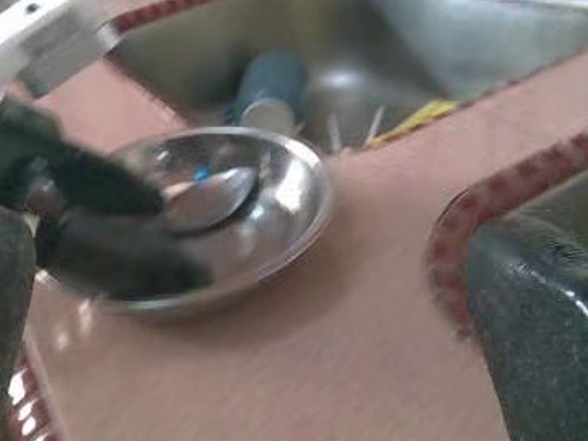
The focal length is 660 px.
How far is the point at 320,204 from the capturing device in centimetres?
29.5

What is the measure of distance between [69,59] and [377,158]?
0.184 meters

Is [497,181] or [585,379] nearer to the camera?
[585,379]

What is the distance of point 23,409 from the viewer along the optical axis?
0.247 m

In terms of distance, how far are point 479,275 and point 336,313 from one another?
0.576ft

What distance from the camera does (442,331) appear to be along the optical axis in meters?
0.256

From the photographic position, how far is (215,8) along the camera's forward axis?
2.300ft

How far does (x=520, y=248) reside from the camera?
0.294ft

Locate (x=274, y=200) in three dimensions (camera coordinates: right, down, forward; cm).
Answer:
(-1.0, -1.0, 32.7)

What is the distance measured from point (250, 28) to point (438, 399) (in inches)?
22.81

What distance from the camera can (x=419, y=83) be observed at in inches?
27.64

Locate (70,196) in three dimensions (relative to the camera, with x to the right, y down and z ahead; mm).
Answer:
(-95, -11, 270)

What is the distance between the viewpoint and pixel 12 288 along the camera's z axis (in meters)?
0.085

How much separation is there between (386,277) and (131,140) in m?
0.219

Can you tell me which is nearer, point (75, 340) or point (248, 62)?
point (75, 340)

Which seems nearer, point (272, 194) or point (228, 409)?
point (228, 409)

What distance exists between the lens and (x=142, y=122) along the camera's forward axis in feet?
1.467

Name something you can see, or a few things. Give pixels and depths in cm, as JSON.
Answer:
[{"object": "bowl", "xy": [292, 192], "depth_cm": 32.1}]
